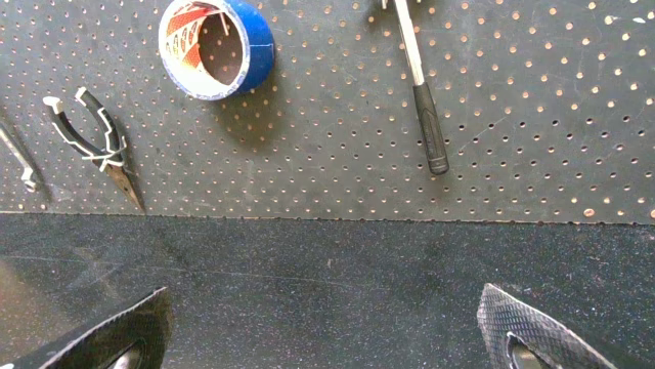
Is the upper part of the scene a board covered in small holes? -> Yes, the upper part is a board covered in small holes.
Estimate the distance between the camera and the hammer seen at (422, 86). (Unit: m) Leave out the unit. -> 0.304
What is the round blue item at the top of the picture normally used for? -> It is tape, normally used for sticking things together or masking off surfaces.
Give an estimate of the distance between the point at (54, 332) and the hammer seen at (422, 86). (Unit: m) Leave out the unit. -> 0.410
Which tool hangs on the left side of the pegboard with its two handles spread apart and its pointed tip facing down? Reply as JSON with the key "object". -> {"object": "pliers"}
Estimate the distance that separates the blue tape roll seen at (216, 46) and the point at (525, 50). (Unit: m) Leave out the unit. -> 0.286
